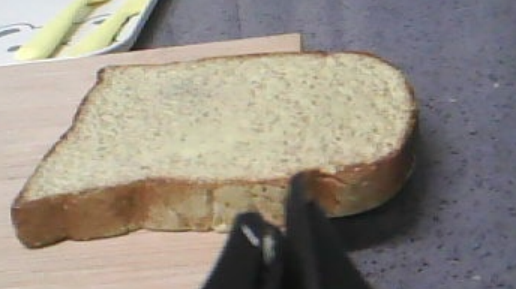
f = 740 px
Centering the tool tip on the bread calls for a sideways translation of 3.9 centimetres to the left.
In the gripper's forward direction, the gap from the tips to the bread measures 14.7 centimetres.
